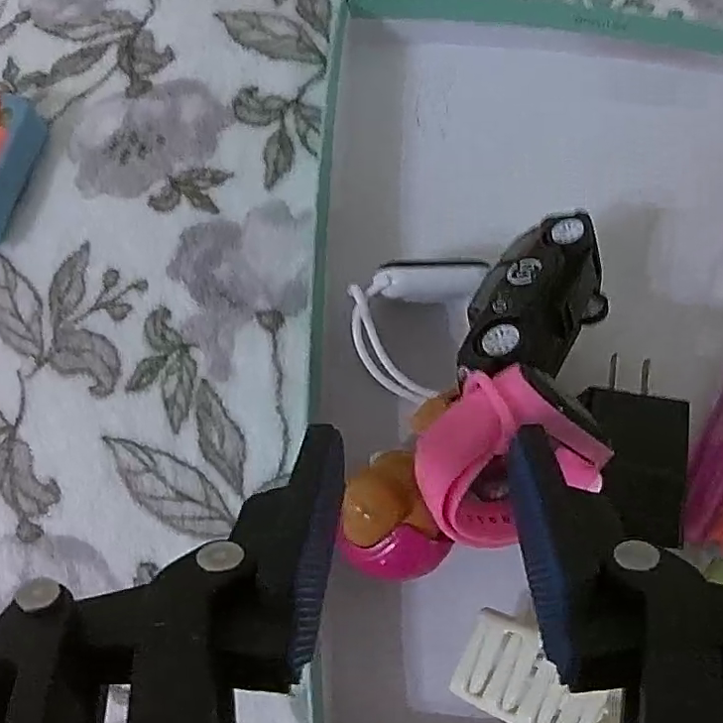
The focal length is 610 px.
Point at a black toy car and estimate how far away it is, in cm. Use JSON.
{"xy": [539, 286], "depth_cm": 16.6}
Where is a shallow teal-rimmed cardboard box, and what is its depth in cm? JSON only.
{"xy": [325, 241], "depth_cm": 22.5}
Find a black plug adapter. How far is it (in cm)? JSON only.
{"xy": [643, 444], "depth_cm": 18.3}
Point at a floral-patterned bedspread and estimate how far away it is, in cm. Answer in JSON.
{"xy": [77, 380], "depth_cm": 20.8}
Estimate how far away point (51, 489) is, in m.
0.19
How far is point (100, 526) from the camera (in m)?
0.19
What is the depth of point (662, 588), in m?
0.07
